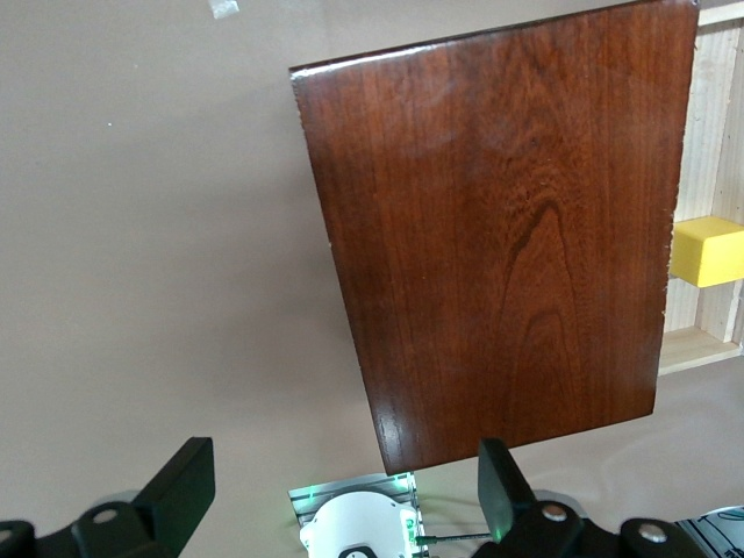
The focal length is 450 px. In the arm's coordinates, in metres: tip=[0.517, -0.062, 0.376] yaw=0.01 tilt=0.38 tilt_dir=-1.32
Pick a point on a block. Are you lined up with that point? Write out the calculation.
Block: pixel (709, 243)
Spot straight below the gripper: (336, 267)
Error right in the image ≈ 0.332 m
Error up in the image ≈ -0.019 m (measured in the arm's xy plane; from this camera angle, the point appears above the landing spot)
Image right, in the arm's axes = (cos(yaw), sin(yaw)) = (cos(0.01), sin(0.01)) = (1.000, 0.010)
Image up, in the arm's axes = (-sin(yaw), cos(yaw)) = (-0.010, 1.000)
Move = error right × image right + error up × image up = 0.332 × (1.000, 0.010) + (-0.019) × (-0.010, 1.000) = (0.332, -0.016) m
Target = tip + move = (0.517, -0.062) + (0.332, -0.016) = (0.849, -0.078) m
Length of the move = √(0.332² + (-0.016)²) = 0.332 m
Lined up (within 0.02 m)? 0.332 ≥ 0.02, so no
